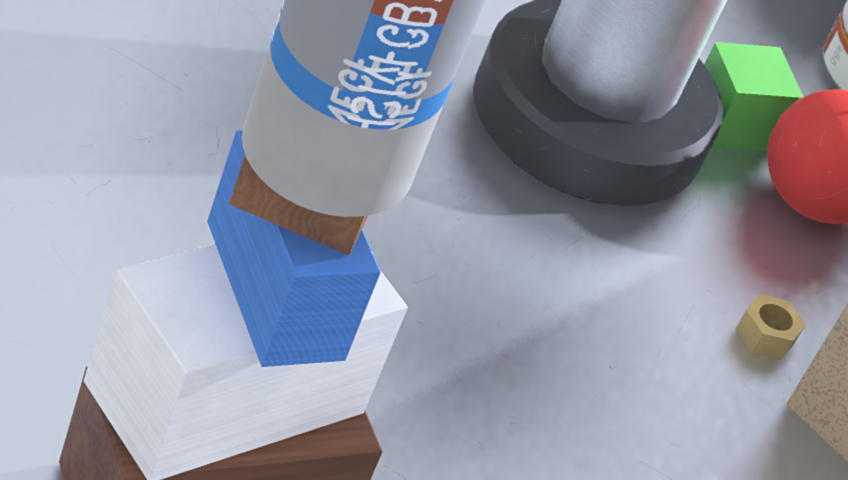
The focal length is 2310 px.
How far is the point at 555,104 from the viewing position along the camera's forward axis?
1.088 meters

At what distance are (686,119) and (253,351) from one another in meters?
0.372

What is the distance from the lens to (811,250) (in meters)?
1.124

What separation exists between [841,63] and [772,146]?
0.114 meters

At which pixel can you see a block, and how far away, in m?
[750,92], 1.136 m

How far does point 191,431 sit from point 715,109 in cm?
40.0

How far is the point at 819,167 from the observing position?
1100 mm

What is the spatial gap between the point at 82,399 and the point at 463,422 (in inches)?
7.21

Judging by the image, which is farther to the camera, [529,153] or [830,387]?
[529,153]

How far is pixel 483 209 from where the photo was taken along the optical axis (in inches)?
42.32

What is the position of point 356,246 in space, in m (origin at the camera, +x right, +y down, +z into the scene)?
(-0.023, 0.002, 0.783)

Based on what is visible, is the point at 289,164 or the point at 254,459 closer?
the point at 289,164

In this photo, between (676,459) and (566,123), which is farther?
(566,123)

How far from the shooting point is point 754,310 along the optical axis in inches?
41.71

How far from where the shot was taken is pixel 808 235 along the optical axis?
1131 millimetres

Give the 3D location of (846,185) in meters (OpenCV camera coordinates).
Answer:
(0.202, -0.026, 1.101)

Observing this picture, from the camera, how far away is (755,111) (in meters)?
1.146

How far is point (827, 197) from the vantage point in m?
1.105
